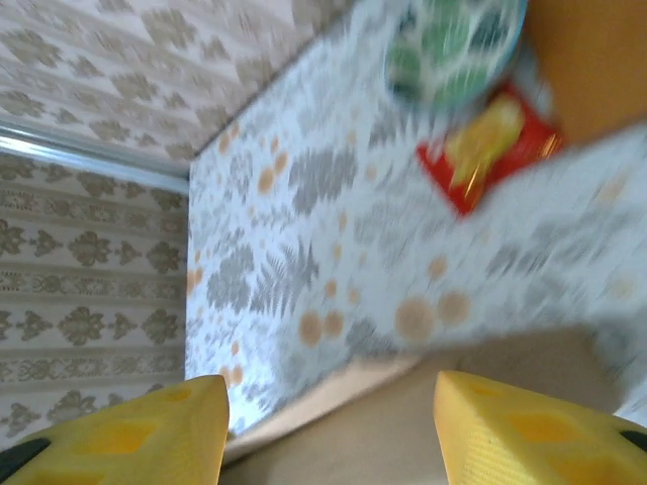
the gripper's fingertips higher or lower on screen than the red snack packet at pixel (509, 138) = lower
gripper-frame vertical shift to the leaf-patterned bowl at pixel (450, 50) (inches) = 3.1 up
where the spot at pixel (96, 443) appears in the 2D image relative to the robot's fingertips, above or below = below
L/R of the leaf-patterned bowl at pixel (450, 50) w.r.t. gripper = right
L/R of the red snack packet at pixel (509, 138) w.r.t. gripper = right
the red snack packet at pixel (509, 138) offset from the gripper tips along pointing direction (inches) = 8.9
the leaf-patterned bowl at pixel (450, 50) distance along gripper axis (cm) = 32.4
